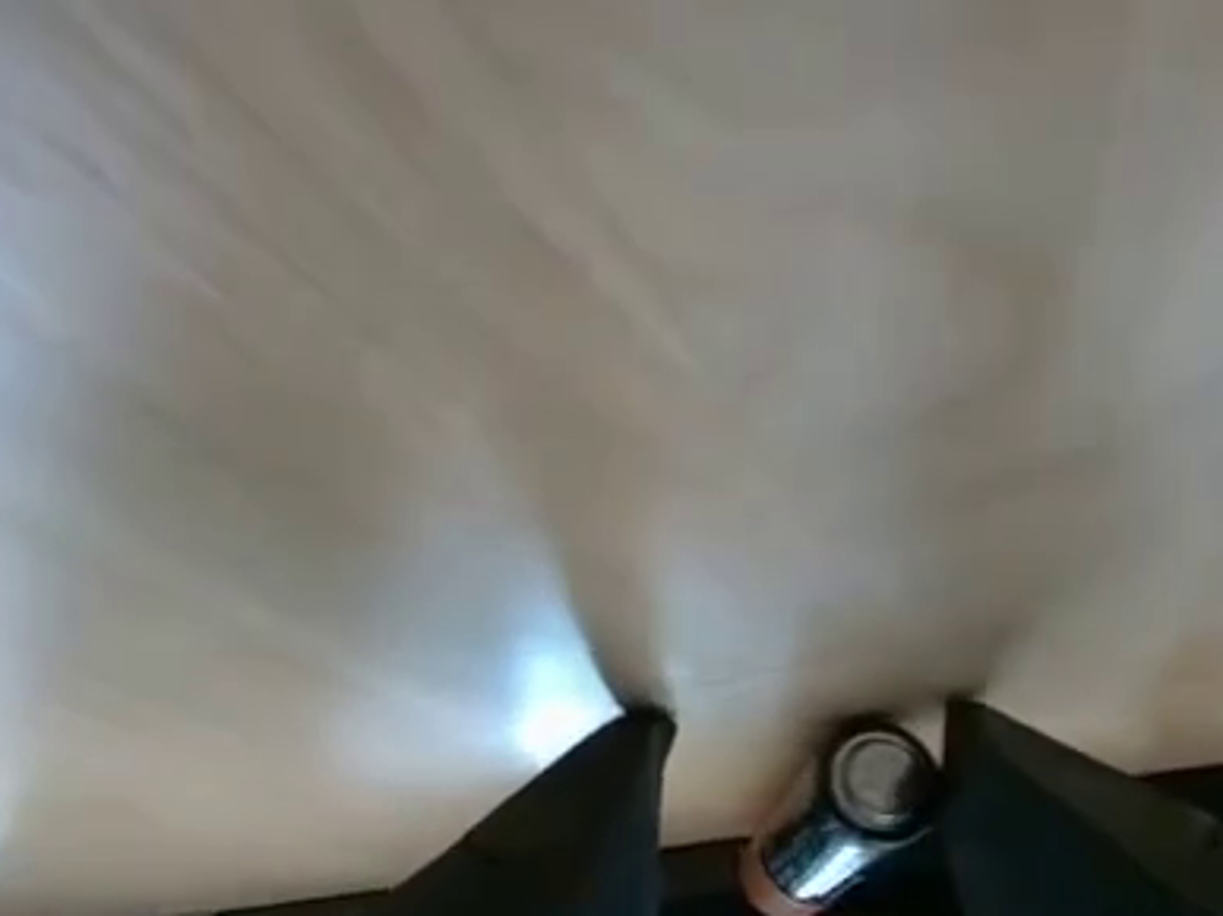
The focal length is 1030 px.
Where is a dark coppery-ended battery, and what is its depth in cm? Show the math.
Position in the image: (851, 816)
Opposite edges: (796, 778), (871, 864)
Size in the image = sqrt((871 - 796)^2 + (864 - 778)^2) = 114 px
Real size ≈ 1.2 cm
Depth = focal length * real size / size in the image = 1030 * 1.2 / 114 = 10.8 cm
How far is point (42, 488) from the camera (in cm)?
6.1
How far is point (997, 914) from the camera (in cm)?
8.6
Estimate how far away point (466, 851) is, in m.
0.072
